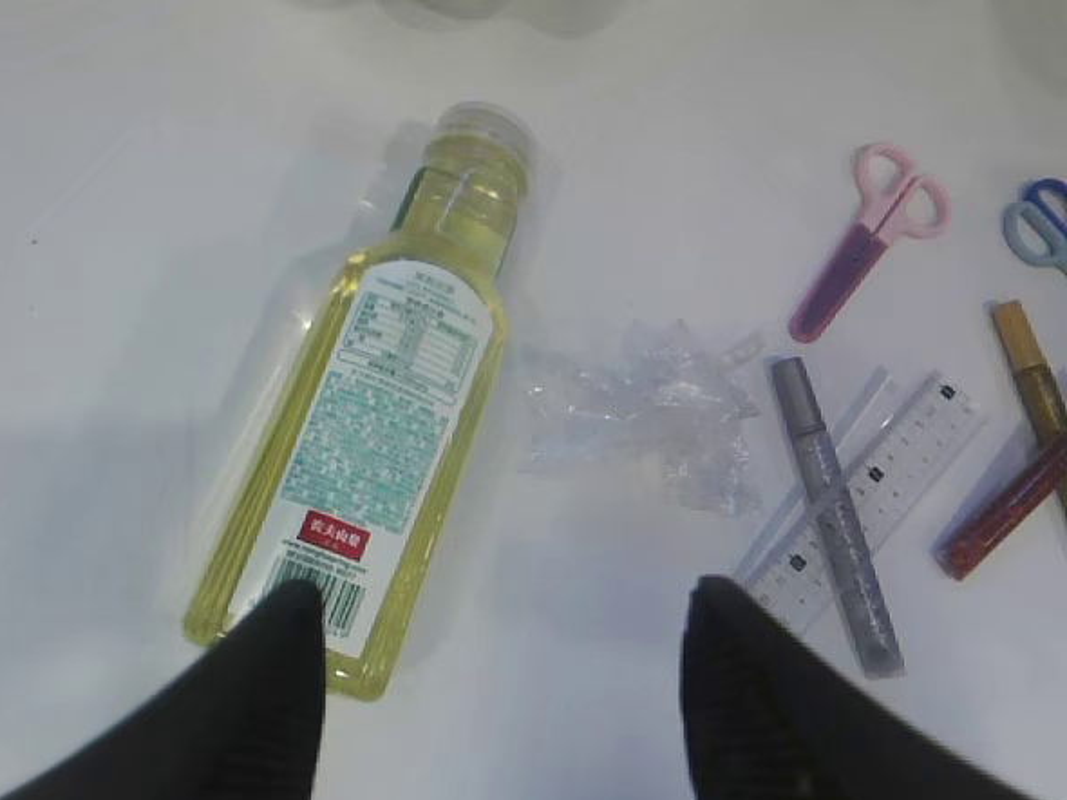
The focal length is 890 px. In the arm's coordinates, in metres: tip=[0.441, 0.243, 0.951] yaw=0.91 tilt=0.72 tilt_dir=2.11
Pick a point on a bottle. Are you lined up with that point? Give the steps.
Bottle: at (382, 426)
Where the gripper would land if lowered straight down: (351, 668)
Gap right in the image ≈ 0.004 m
Gap up in the image ≈ 0.066 m
Image right, in the arm's axes = (cos(yaw), sin(yaw)) = (cos(0.91), sin(0.91)) = (0.614, 0.790)
Image up, in the arm's axes = (-sin(yaw), cos(yaw)) = (-0.790, 0.614)
Move = gap right × image right + gap up × image up = 0.004 × (0.614, 0.790) + 0.066 × (-0.790, 0.614) = (-0.050, 0.044) m
Target = tip + move = (0.441, 0.243) + (-0.050, 0.044) = (0.391, 0.287) m
Length of the move = √((-0.050)² + 0.044²) = 0.067 m
Lined up (within 0.02 m)? 0.067 ≥ 0.02, so no
